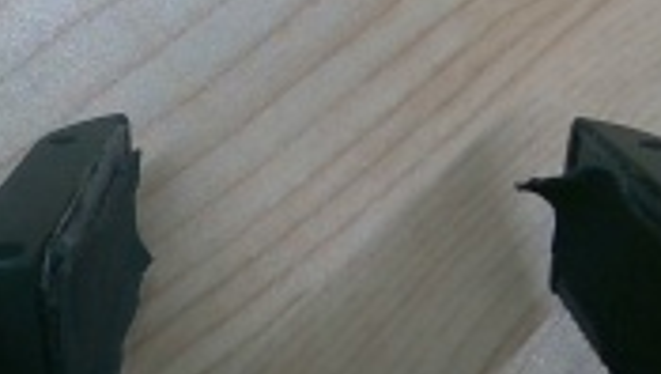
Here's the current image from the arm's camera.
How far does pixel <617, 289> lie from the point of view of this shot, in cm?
8.8 centimetres

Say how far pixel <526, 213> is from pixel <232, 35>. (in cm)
4.7 centimetres

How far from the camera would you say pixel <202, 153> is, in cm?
11.0 centimetres

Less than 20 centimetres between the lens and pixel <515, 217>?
Yes

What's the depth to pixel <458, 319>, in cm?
11.1 centimetres

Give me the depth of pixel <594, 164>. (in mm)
94 millimetres

